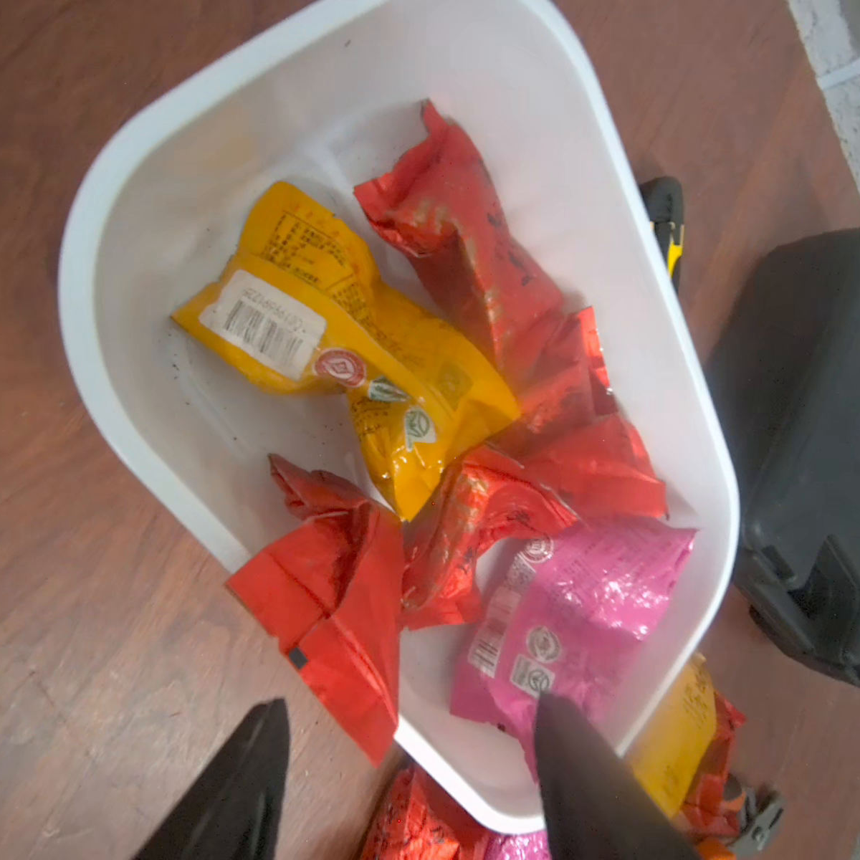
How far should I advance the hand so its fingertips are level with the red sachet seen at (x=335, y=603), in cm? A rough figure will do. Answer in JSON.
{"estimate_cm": 2}
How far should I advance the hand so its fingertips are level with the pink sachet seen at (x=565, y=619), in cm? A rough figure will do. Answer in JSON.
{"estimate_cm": 9}
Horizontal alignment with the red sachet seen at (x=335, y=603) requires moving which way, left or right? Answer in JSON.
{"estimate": "left"}
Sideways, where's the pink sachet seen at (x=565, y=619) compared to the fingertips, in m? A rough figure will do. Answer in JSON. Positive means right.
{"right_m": 0.06}
